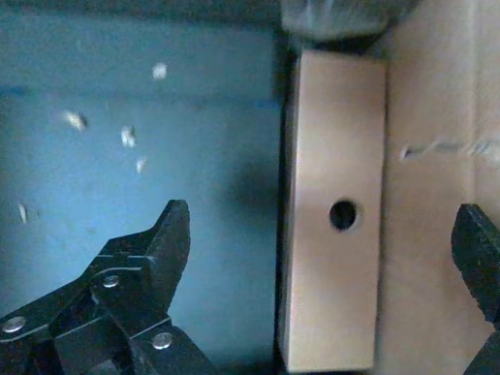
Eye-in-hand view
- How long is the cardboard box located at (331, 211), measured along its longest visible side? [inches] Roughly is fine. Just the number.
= 6
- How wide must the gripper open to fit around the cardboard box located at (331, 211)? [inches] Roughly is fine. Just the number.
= 2
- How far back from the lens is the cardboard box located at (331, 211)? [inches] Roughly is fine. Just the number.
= 9
